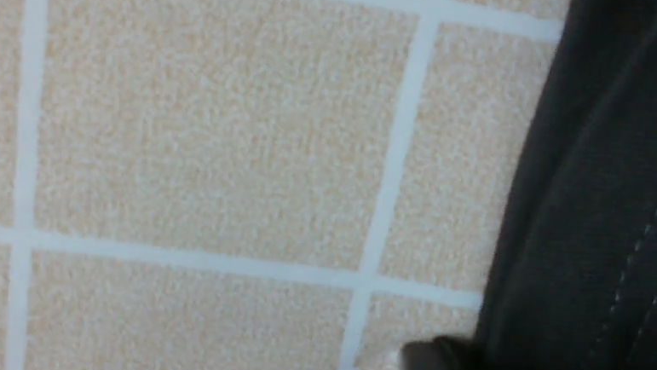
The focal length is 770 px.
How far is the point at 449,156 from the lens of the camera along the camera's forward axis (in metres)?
0.091

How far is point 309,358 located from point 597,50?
0.052 meters

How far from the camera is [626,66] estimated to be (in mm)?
88

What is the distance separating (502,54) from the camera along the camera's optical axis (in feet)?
0.284

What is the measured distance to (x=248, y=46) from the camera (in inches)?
3.32

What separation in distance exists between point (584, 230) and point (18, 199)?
0.068 meters

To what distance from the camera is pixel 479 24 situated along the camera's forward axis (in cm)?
8.5

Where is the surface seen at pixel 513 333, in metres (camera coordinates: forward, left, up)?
(0.099, -0.024, -0.019)

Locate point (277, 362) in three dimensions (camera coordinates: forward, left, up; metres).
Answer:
(0.102, 0.007, -0.024)

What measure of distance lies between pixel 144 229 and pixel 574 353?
0.057 meters

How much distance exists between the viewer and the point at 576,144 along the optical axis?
0.298ft

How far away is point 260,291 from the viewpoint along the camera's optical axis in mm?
97

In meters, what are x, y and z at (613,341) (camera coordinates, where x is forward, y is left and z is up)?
(0.100, -0.037, -0.020)

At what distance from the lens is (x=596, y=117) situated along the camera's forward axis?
9.0cm

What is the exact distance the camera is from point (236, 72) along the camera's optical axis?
8.5 centimetres

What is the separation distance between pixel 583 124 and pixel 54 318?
69mm
